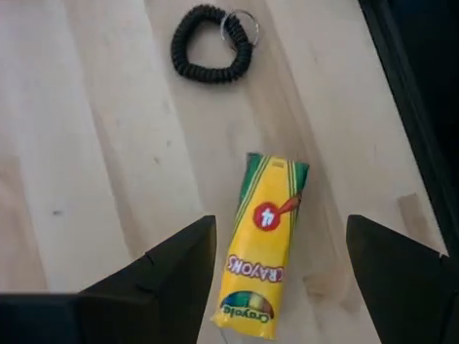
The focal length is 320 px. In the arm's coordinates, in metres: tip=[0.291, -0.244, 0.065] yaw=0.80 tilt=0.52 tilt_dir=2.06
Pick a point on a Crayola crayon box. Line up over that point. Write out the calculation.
Crayola crayon box: at (264, 248)
Where the gripper would land: (256, 223)
Gap right in the picture: about 0.004 m
Gap up in the picture: about -0.013 m
Picture right, in the arm's axes = (cos(yaw), sin(yaw)) = (cos(0.80), sin(0.80)) = (0.697, 0.717)
Picture up, in the arm's axes = (-sin(yaw), cos(yaw)) = (-0.717, 0.697)
Move = gap right * picture right + gap up * picture up = 0.004 * (0.697, 0.717) + (-0.013) * (-0.717, 0.697) = (0.012, -0.006) m
Goal = tip + move = (0.291, -0.244) + (0.012, -0.006) = (0.303, -0.250) m
Length of the move = sqrt(0.012^2 + (-0.006)^2) = 0.013 m
Lined up before moving (within 0.02 m)? 0.013 < 0.02, so yes
